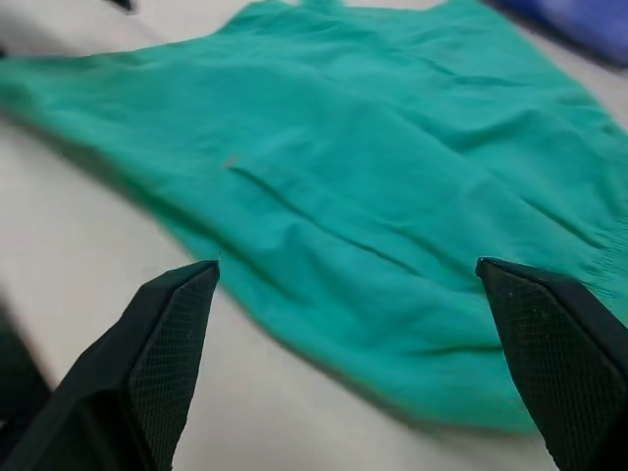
**Which is closer to the camera if you compare pixel column 208, row 273 and pixel column 220, row 25?**
pixel column 208, row 273

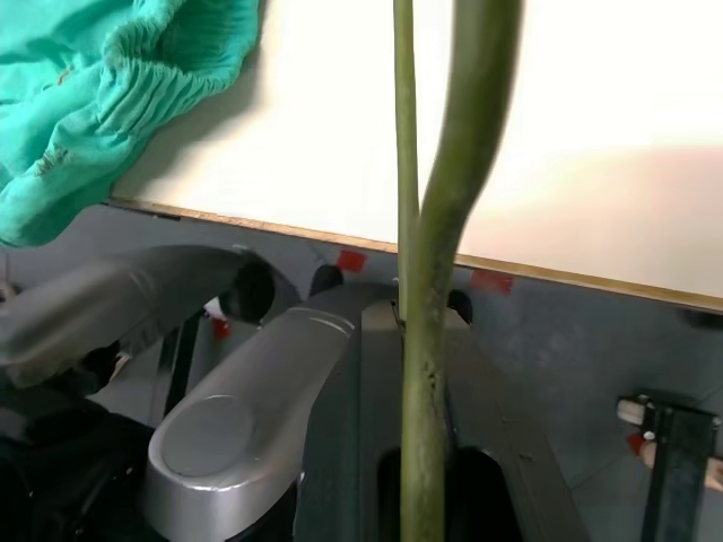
**Which is closer to the camera if you compare pixel column 72, row 174 and pixel column 147, row 264?**
pixel column 72, row 174

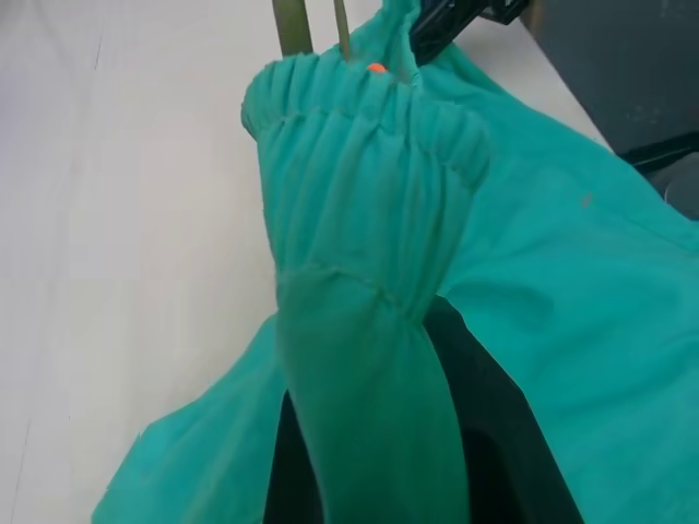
**Which is closer to the camera if you compare pixel column 93, row 93 and pixel column 122, row 463?**
pixel column 122, row 463

